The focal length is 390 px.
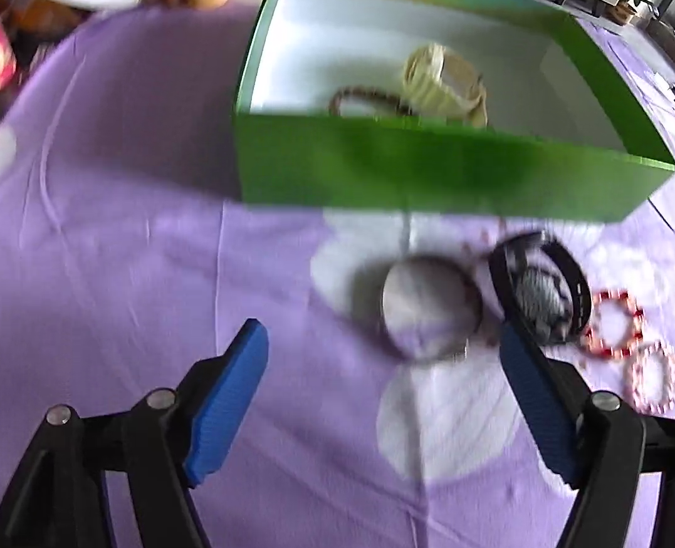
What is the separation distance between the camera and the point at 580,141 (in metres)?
0.270

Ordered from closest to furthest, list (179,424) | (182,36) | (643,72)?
(179,424) → (182,36) → (643,72)

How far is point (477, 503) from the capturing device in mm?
156

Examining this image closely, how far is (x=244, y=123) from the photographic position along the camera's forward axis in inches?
5.84

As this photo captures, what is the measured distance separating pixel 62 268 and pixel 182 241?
0.250 ft

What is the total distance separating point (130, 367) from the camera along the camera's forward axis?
16.4 centimetres

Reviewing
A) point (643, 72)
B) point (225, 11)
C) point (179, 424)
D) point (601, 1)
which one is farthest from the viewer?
point (601, 1)

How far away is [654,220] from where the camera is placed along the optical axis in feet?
0.823

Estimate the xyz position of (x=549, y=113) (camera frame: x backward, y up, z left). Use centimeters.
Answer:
(-28.2, 14.0, -18.7)

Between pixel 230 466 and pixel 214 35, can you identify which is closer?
pixel 230 466

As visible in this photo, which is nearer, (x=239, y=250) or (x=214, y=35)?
(x=239, y=250)

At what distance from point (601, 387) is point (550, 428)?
0.161m

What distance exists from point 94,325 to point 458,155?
0.656ft

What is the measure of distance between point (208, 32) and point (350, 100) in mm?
151

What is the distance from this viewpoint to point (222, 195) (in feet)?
0.682

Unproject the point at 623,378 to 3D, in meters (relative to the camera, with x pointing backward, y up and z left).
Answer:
(-0.189, -0.074, -0.177)

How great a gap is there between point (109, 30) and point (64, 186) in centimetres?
19.0

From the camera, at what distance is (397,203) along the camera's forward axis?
0.681ft

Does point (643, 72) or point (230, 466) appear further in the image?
point (643, 72)

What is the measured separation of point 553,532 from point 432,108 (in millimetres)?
280

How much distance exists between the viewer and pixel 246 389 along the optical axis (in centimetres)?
10.3

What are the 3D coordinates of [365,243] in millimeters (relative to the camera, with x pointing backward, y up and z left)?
(-208, 16, -15)

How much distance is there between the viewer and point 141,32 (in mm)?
265
